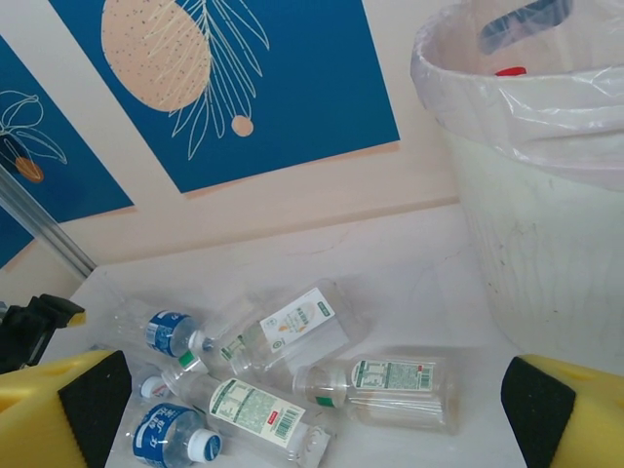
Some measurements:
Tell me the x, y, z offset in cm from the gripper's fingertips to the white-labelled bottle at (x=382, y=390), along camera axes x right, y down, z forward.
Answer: (6.5, 11.0, 25.7)
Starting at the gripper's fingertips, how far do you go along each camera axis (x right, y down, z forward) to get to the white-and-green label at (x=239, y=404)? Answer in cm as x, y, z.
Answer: (-7.4, 14.0, 29.6)
